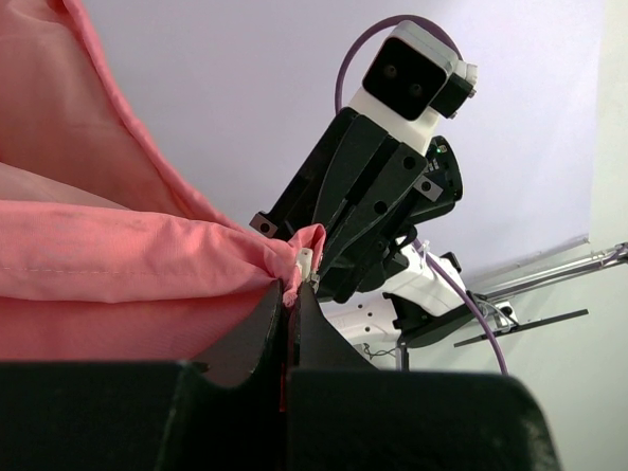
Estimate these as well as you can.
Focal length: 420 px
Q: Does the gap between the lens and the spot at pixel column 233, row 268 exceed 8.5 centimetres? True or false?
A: true
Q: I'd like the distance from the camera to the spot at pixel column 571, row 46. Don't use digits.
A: seventy-four centimetres
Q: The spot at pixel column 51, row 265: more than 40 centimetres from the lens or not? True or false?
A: false
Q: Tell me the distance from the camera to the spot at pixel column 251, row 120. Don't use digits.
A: seventy-three centimetres
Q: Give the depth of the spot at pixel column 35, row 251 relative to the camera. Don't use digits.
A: sixteen centimetres
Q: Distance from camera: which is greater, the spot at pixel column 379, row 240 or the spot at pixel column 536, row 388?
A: the spot at pixel column 536, row 388
